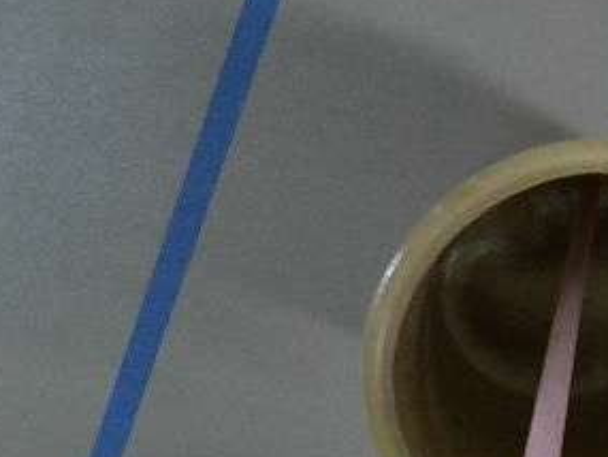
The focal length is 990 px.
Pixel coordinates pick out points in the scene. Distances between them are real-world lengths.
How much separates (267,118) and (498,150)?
0.070 metres

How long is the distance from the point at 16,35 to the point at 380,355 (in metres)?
0.193

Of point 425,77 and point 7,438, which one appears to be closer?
point 425,77

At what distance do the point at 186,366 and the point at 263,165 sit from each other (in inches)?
2.68

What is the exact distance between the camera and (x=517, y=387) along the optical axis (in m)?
0.283

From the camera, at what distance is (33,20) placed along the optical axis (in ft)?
1.035

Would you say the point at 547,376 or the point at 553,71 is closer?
the point at 547,376

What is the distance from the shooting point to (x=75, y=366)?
0.320 metres

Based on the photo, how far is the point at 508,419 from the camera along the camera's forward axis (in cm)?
25.8

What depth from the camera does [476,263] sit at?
28.2 cm

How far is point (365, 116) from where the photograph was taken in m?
0.297

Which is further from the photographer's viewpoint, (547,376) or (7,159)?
(7,159)

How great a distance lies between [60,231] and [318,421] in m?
0.101

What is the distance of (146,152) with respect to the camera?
31.1cm

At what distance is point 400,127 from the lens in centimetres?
29.5

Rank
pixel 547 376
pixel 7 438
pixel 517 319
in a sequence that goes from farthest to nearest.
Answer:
1. pixel 7 438
2. pixel 517 319
3. pixel 547 376

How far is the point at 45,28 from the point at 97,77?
2.2 centimetres

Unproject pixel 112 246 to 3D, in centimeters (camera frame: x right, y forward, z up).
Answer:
(-6.0, 31.5, -0.6)

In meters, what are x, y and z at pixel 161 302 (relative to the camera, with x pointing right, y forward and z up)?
(-0.045, 0.313, -0.023)

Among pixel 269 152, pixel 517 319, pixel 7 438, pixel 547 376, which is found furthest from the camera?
pixel 7 438

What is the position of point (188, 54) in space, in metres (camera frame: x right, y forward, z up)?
(-0.035, 0.306, 0.052)

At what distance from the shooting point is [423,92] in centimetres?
29.3
